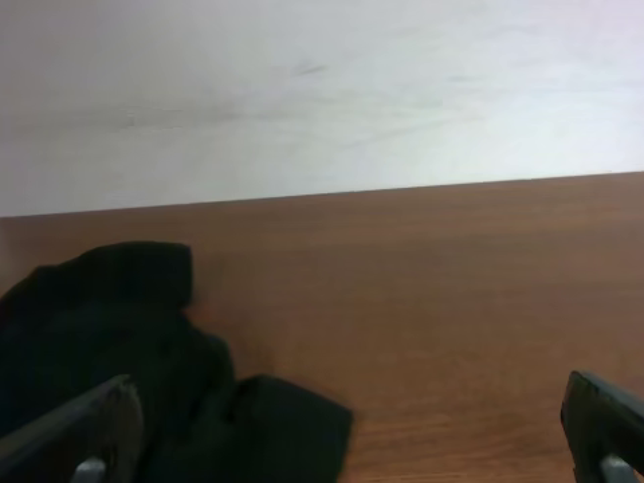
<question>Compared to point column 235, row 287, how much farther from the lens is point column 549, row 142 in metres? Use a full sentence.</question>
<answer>The front-to-back separation from point column 235, row 287 back to point column 549, row 142 is 0.136 m.</answer>
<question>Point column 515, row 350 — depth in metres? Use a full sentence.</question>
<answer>In camera coordinates, point column 515, row 350 has a depth of 0.329 m.</answer>
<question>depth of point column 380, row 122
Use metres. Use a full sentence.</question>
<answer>Along the camera's viewing axis, point column 380, row 122 is 0.581 m out.</answer>
